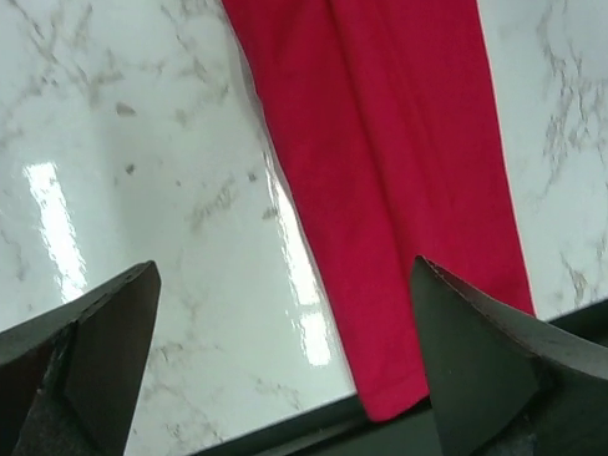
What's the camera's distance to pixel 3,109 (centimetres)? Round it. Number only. 25
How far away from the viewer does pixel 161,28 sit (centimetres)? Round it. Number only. 27
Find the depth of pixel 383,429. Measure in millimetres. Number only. 357
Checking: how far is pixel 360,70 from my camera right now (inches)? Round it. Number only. 12
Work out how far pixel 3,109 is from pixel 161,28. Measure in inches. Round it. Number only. 4
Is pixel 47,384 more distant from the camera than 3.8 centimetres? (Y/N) Y
